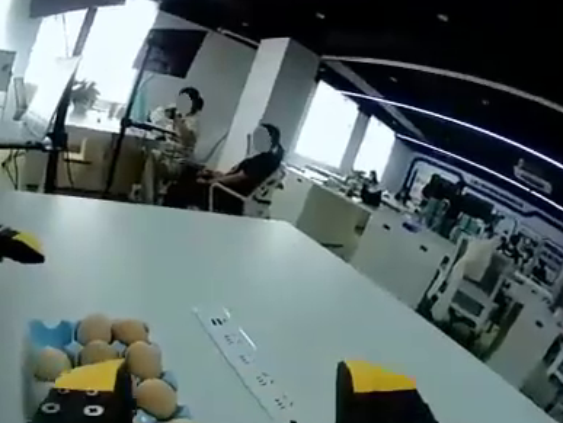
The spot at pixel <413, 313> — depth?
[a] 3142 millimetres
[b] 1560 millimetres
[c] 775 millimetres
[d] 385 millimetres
c
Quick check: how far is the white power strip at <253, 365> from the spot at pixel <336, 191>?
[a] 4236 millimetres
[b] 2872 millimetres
b
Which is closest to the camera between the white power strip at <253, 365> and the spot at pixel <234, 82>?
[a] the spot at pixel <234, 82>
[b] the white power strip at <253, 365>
b
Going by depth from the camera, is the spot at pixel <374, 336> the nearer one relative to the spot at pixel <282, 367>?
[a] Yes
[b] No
b
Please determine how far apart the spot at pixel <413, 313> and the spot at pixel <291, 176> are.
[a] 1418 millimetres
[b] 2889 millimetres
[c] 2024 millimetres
b
